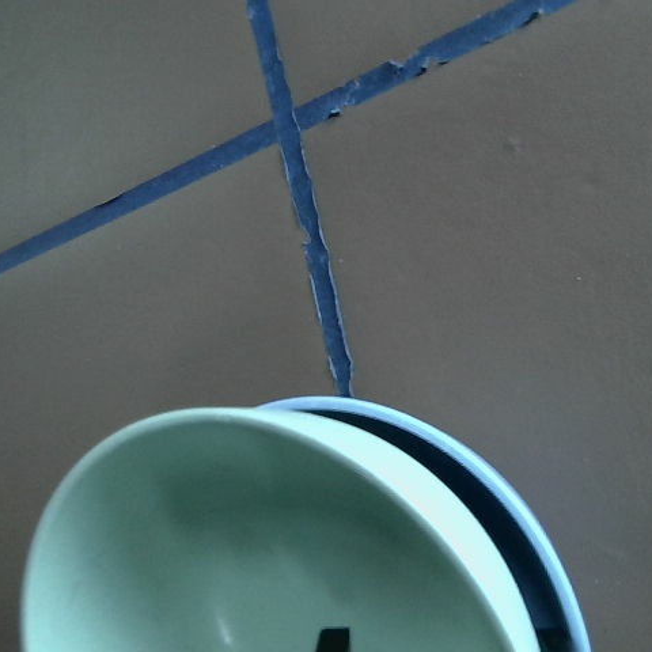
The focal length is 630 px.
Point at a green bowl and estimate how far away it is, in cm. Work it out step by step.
Location: (223, 544)
Endpoints: (37, 530), (482, 530)
Apparent size = 482 - 37 = 445 px
True size ≈ 12.8 cm
Distance from the camera = focal length * true size / apparent size = 630 * 12.8 / 445 = 18.1 cm
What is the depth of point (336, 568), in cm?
18.9
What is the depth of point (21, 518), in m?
0.304
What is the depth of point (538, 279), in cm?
20.5
